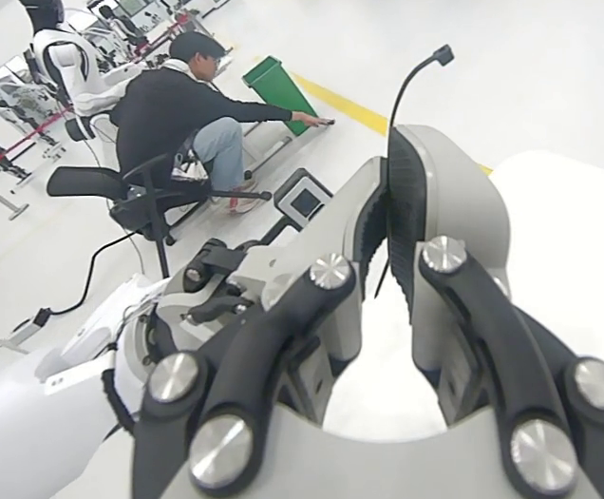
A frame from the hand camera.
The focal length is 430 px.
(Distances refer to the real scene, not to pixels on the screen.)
The distance of the spot at pixel 375,339 from the spot at pixel 405,201 is about forty-one centimetres.
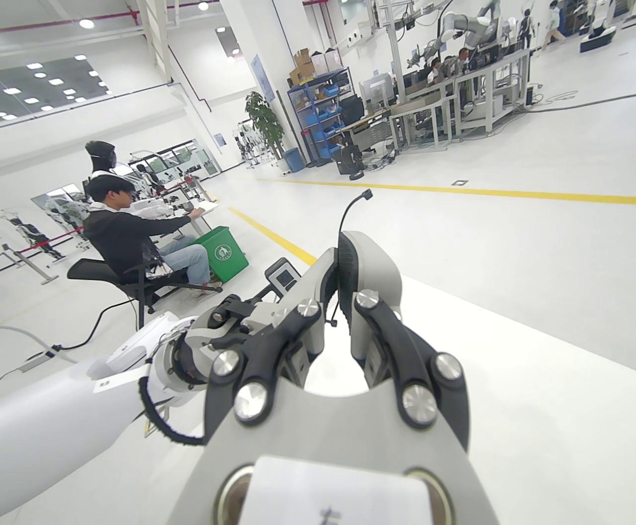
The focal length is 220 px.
The distance of the spot at pixel 575,20 from the spot at pixel 146,148 is about one thousand five centimetres.
